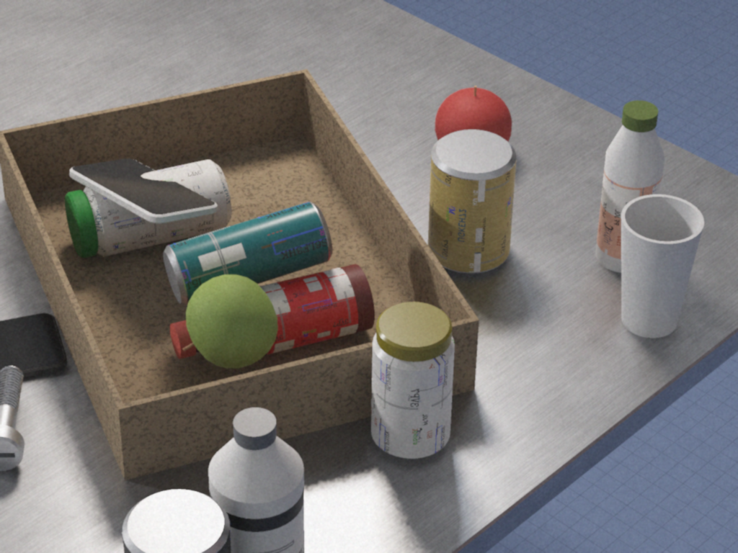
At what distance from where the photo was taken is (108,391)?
5.038 feet

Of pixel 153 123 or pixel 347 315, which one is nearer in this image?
pixel 347 315

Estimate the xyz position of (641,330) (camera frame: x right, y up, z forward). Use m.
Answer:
(0.233, -0.046, 1.697)

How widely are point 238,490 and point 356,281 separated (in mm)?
318

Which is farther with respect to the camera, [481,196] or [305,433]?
[481,196]

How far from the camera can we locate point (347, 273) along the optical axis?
166.9 cm

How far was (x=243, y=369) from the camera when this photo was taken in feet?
5.438

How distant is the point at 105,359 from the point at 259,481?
0.320 m

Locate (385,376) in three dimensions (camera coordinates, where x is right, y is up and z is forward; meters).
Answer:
(0.012, -0.077, 1.530)

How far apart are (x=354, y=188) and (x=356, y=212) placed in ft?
0.080

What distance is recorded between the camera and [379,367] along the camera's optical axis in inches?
60.30

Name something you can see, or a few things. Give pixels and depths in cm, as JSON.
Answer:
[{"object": "jar", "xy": [412, 380], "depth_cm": 152.1}, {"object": "cup", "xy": [656, 261], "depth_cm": 163.9}]

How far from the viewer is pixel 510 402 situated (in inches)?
64.31

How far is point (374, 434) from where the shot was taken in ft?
5.192

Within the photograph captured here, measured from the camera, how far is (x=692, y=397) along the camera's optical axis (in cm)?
271.4

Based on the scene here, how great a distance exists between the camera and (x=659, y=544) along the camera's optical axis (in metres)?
2.496

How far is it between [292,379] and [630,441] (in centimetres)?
116.5

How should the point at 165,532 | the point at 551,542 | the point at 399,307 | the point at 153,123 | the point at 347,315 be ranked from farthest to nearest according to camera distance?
the point at 551,542, the point at 153,123, the point at 347,315, the point at 399,307, the point at 165,532
